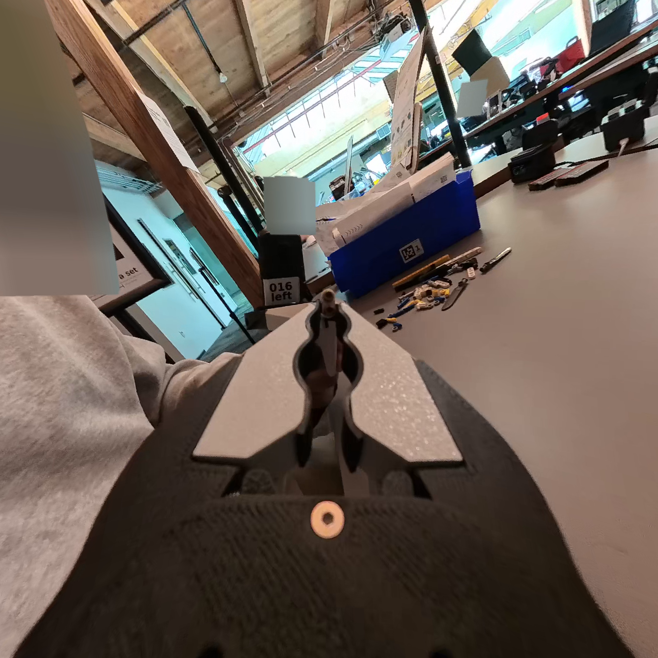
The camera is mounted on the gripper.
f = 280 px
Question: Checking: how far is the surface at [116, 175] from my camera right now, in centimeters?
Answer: About 424.4 cm from the camera.

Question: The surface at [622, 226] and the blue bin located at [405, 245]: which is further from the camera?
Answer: That's the blue bin located at [405, 245].

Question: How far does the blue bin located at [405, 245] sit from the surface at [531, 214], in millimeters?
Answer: Close to 198 mm.

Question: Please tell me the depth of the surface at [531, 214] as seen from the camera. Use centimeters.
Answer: About 44.5 cm.

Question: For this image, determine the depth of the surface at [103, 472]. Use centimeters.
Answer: 19.2 cm from the camera.

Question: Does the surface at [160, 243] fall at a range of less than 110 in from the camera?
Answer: no

